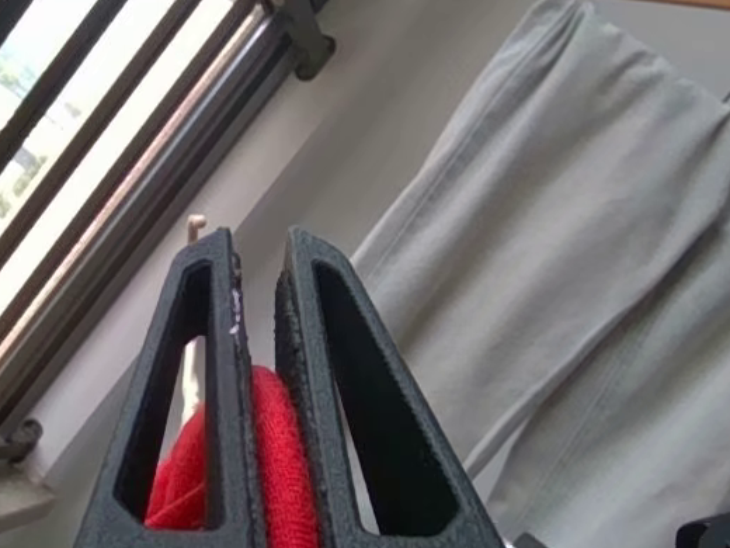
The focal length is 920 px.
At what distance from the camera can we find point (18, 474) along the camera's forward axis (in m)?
1.386

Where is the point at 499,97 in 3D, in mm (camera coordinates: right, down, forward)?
(114, -157, 858)

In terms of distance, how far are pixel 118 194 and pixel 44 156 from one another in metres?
0.283

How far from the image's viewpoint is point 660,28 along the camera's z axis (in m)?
1.298

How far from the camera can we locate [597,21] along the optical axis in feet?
2.817

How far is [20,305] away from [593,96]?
70.0 cm

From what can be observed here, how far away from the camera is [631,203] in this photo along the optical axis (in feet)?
2.782

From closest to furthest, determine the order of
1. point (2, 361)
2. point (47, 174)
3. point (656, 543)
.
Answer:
point (656, 543) < point (47, 174) < point (2, 361)

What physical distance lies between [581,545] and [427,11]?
32.69 inches

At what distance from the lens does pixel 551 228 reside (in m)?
0.846

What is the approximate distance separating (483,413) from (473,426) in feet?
0.046

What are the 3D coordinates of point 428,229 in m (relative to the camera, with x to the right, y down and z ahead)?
(0.052, -0.039, 0.842)

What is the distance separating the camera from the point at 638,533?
79.6 cm

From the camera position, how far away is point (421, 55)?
1.367 meters

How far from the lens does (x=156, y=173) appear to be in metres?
1.212

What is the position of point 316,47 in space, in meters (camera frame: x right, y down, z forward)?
(-0.073, -0.320, 1.308)

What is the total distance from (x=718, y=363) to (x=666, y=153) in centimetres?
18.3

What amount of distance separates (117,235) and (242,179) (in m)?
0.231

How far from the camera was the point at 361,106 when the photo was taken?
137.2cm

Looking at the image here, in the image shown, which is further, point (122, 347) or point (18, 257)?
point (122, 347)

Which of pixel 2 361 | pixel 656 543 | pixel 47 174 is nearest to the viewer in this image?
pixel 656 543

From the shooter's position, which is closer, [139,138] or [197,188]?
[139,138]
